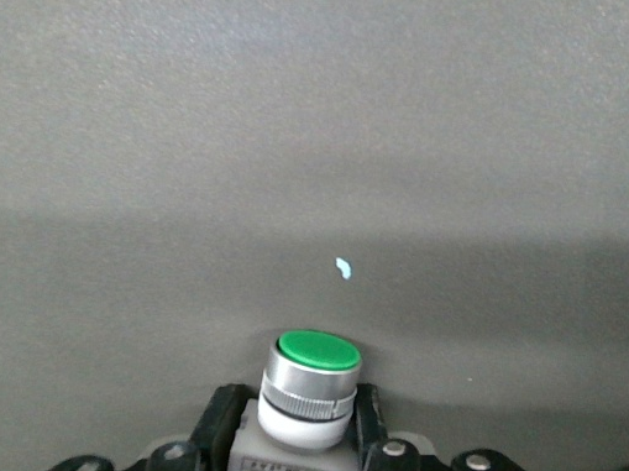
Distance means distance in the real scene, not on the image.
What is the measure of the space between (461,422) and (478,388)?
0.52 inches

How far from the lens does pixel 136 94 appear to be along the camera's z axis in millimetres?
144

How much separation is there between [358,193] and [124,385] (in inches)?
4.01

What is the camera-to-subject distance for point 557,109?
13.5 cm

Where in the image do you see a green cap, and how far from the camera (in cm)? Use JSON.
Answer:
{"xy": [319, 350], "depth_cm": 13.7}

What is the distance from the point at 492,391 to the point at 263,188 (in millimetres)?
98

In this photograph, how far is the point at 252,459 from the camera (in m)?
0.130

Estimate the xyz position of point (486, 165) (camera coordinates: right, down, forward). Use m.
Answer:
(0.050, -0.021, 0.140)

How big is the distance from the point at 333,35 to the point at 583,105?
74mm

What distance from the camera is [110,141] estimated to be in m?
0.147

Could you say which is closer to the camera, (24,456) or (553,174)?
(553,174)

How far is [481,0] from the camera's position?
0.132m

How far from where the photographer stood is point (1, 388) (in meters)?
0.166

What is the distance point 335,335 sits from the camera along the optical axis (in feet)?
0.500

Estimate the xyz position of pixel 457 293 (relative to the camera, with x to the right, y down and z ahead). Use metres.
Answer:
(0.045, 0.018, 0.147)

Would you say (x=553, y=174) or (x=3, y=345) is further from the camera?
(x=3, y=345)

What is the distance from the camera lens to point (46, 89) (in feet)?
0.480
